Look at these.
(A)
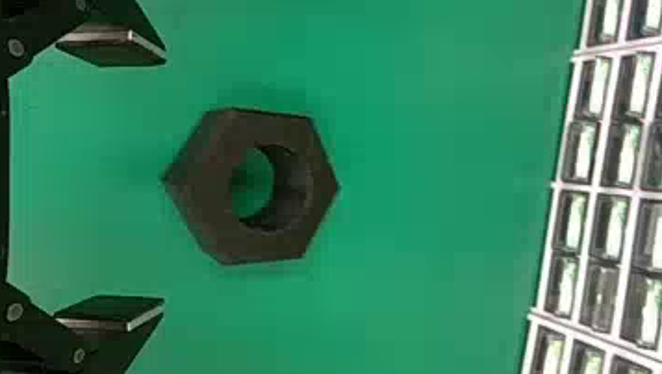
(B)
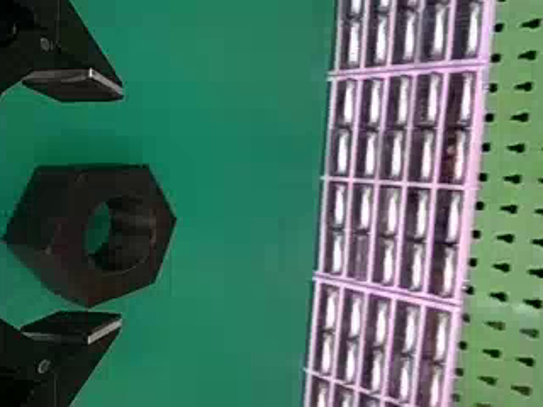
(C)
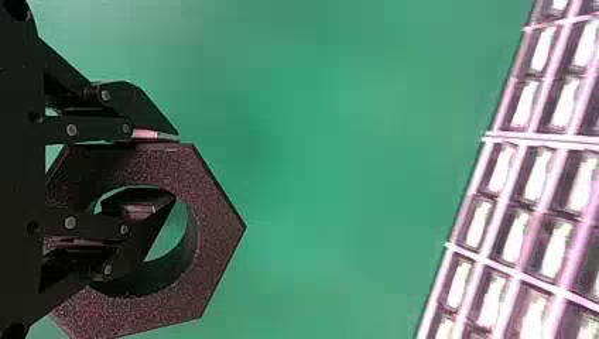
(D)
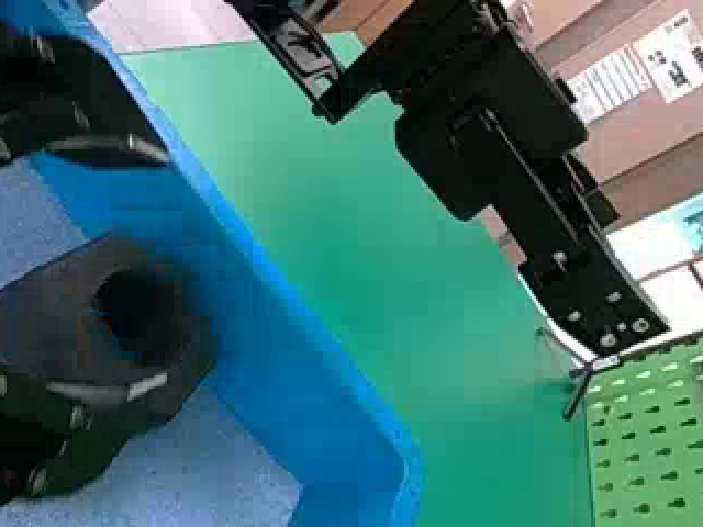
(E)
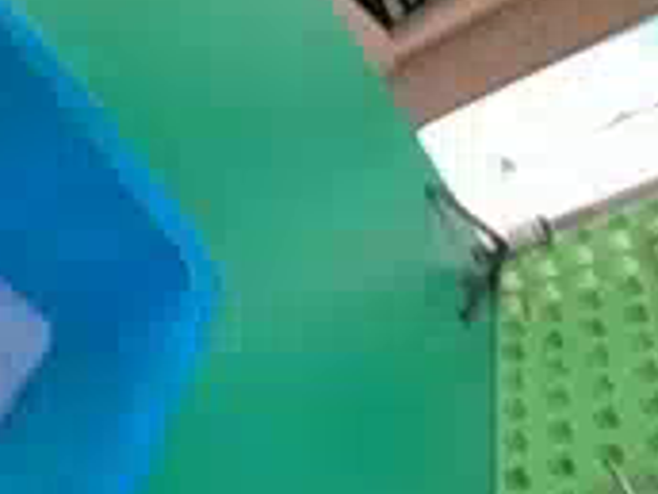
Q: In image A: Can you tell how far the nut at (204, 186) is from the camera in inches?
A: It's about 8.2 inches away.
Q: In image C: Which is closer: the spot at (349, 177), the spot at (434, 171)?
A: the spot at (349, 177)
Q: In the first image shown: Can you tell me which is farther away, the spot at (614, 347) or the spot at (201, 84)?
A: The spot at (614, 347) is deeper.
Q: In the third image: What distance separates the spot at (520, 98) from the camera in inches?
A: 16.2 inches from the camera.
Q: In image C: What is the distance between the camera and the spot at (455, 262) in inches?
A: It's 16.4 inches away.
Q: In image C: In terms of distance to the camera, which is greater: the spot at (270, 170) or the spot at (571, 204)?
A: The spot at (571, 204), I'd say.
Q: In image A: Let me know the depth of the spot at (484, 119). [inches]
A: The camera is 16.1 inches from the spot at (484, 119).
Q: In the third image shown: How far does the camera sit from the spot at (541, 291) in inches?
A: It's roughly 13.1 inches from the lens.
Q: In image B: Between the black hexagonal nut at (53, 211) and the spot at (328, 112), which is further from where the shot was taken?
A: Farther: the spot at (328, 112)
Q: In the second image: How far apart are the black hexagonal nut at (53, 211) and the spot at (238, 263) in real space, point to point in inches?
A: Roughly 9.6 inches in a straight line.
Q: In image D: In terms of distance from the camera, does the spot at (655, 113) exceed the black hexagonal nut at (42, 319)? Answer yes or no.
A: Yes.
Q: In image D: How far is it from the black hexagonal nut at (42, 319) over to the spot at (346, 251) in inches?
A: The distance is about 14.2 inches.
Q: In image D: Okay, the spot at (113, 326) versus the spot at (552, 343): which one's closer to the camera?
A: Should be the spot at (113, 326).
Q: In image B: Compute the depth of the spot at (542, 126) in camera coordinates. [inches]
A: It's 22.1 inches away.
